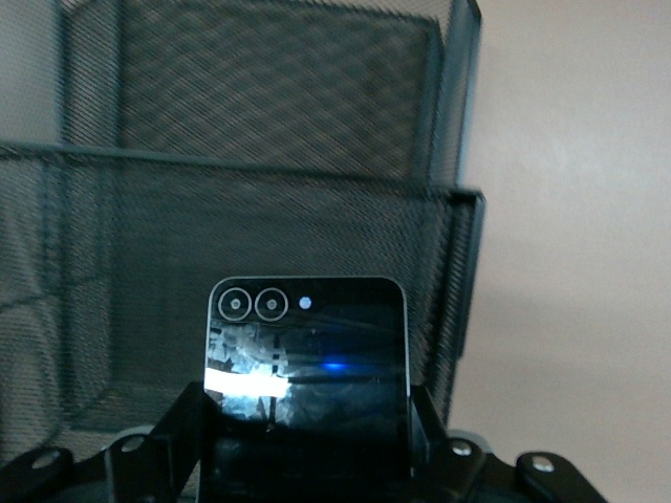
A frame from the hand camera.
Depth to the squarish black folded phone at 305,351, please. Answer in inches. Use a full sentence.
Looking through the camera, the squarish black folded phone at 305,351 is about 6.2 inches away.

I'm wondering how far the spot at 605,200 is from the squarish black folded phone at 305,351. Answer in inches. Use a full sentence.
The distance from the squarish black folded phone at 305,351 to the spot at 605,200 is 12.2 inches.

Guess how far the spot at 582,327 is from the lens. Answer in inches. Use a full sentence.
The camera is separated from the spot at 582,327 by 14.0 inches.

